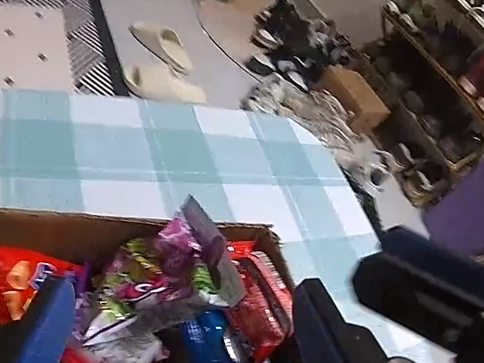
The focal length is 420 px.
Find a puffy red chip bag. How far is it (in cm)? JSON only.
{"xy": [261, 318], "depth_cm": 22.5}
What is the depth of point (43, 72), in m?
1.11
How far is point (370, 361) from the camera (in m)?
0.08
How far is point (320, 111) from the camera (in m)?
1.36
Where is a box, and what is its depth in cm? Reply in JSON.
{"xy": [341, 83], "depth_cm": 144.1}
